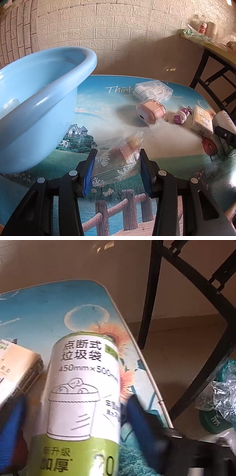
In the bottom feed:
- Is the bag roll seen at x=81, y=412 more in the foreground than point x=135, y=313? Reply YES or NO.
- YES
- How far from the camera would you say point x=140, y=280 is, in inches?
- It's roughly 28.6 inches from the lens.
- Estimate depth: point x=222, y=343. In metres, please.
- 0.332 metres from the camera.
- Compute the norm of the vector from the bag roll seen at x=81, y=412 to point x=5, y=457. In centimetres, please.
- They're about 4.2 centimetres apart.
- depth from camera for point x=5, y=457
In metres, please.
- I'd estimate 0.061 metres.
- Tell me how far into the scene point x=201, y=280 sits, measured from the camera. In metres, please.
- I'd estimate 0.365 metres.
